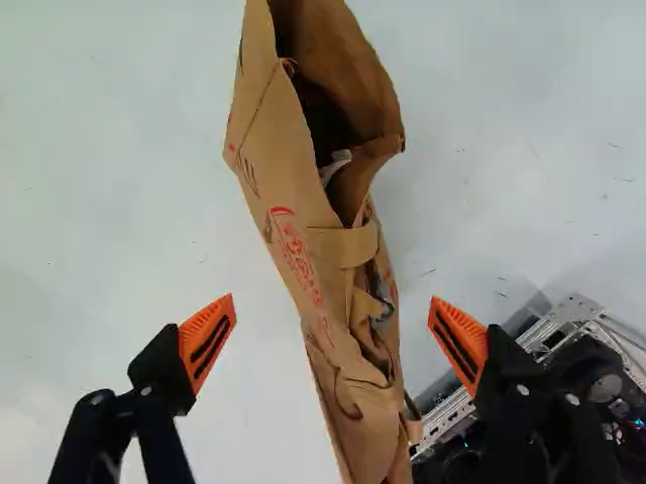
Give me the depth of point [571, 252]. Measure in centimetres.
~44.8 cm.
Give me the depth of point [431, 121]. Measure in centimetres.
~38.6 cm.
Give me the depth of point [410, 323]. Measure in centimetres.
~49.8 cm.
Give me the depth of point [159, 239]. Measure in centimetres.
~44.4 cm.
